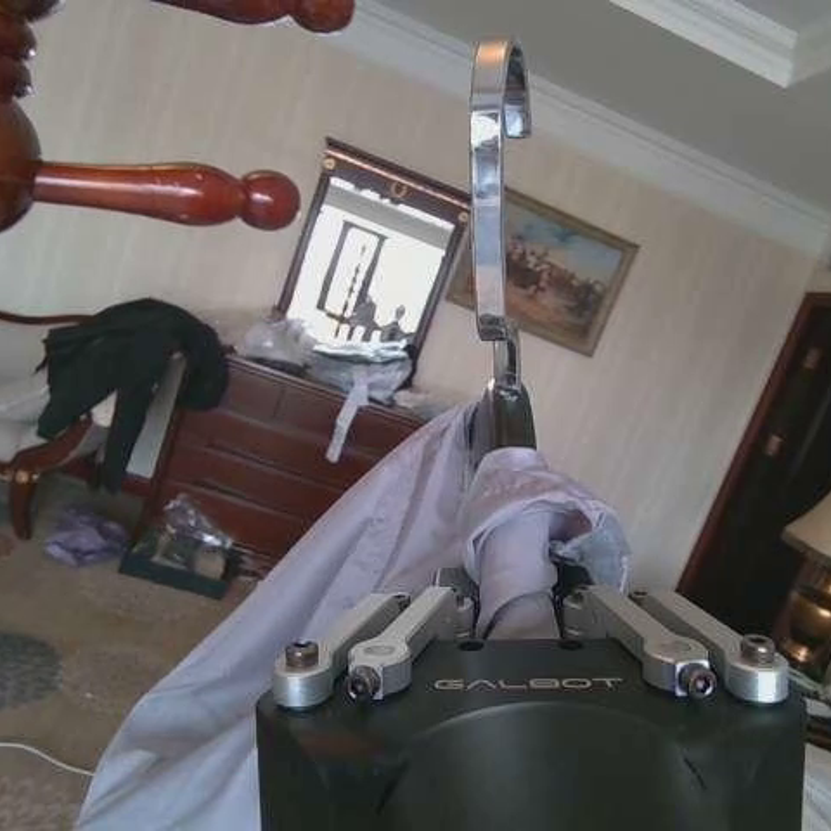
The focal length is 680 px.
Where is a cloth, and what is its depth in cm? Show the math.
Location: (118, 354)
Edges: (53, 437), (192, 317)
Apparent size = sqrt((192 - 53)^2 + (437 - 317)^2) = 184 px
Real size: about 67.4 cm
Distance = focal length * real size / apparent size = 680 * 67.4 / 184 = 249.1 cm
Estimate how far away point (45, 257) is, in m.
3.09
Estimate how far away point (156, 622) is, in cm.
239.3
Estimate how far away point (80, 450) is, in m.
2.59
